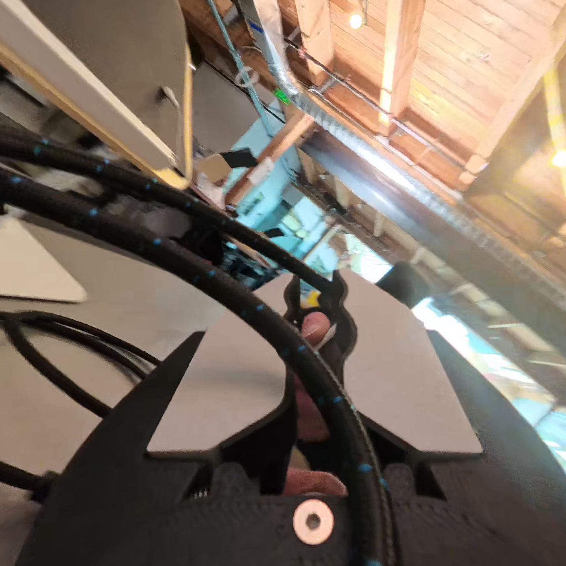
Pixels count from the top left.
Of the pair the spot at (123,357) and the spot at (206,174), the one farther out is the spot at (206,174).
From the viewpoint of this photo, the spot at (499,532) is 1.8 in away.
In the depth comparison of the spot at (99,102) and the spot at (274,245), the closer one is the spot at (274,245).
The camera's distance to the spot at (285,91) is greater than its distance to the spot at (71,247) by 158.7 in.
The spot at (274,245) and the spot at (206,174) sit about 116.3 in from each other.
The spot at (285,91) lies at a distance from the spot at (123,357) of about 195.0 in.
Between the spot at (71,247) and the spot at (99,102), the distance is 10.2 in.
